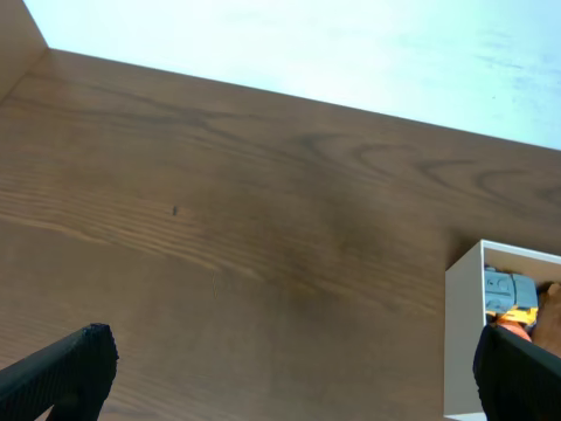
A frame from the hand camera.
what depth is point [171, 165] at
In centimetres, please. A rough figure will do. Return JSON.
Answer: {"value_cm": 59}
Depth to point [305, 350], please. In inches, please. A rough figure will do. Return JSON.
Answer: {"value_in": 18}
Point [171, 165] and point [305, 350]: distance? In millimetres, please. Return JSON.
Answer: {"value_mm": 339}
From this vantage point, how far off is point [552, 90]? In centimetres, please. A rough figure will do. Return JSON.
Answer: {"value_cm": 56}
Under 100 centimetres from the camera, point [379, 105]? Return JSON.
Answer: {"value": true}
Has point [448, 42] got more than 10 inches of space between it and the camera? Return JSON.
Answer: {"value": true}
